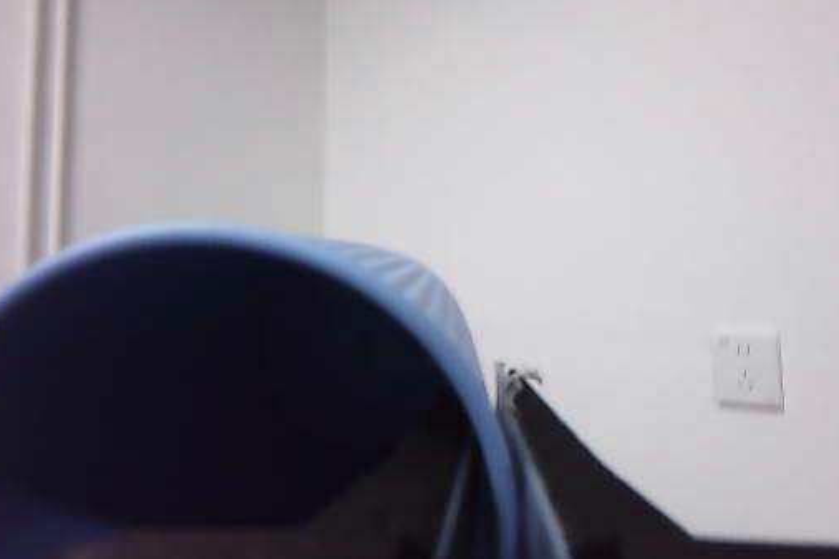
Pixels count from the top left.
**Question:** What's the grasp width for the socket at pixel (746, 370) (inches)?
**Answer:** 3.5 inches.

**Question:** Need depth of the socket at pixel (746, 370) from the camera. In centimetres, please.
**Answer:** 96.0 centimetres.

